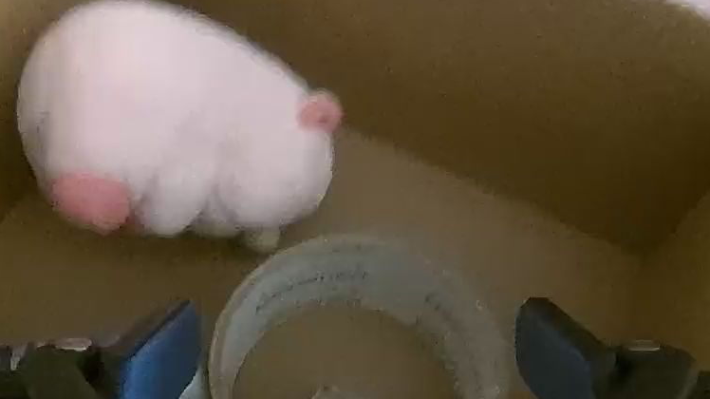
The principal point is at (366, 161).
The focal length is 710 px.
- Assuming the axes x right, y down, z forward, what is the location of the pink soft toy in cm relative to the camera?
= (-5.8, -0.7, 20.2)
